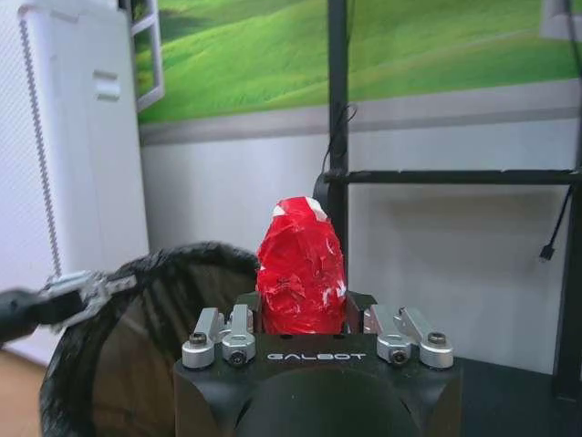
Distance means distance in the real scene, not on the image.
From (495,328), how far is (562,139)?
48.8 cm

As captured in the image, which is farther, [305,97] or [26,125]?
[305,97]

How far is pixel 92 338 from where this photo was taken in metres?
0.348

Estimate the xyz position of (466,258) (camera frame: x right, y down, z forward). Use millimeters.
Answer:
(458, 105, 935)

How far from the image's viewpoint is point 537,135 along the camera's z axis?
824 mm

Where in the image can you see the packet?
[302,274]

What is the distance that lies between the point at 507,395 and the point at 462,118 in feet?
2.149

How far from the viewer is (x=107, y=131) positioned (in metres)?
0.993

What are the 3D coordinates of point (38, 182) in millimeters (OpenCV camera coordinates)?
(-637, -92, 887)

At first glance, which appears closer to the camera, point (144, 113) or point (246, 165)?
point (246, 165)

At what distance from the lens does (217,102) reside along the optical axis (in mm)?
1222

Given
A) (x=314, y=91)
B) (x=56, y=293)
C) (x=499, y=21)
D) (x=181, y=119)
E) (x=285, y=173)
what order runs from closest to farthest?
(x=56, y=293) → (x=499, y=21) → (x=314, y=91) → (x=285, y=173) → (x=181, y=119)

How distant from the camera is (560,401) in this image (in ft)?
2.532

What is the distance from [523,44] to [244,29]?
0.771 meters

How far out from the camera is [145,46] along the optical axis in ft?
4.357

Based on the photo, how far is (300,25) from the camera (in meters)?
1.041

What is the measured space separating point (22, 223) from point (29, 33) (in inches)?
19.09

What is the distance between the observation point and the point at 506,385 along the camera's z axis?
32.71 inches
